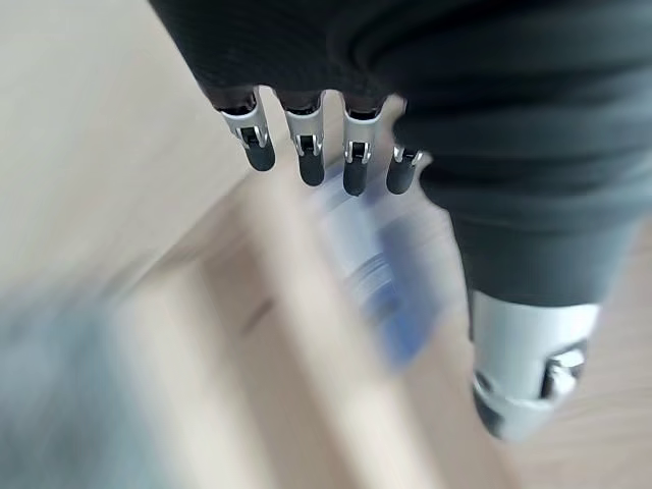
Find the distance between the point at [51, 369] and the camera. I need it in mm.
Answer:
541
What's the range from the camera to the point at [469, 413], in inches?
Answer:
23.3
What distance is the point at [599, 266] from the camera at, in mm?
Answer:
63
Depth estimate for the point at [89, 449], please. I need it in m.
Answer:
0.533
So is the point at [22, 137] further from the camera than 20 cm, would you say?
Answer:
Yes.
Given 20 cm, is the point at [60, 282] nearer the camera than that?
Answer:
No.
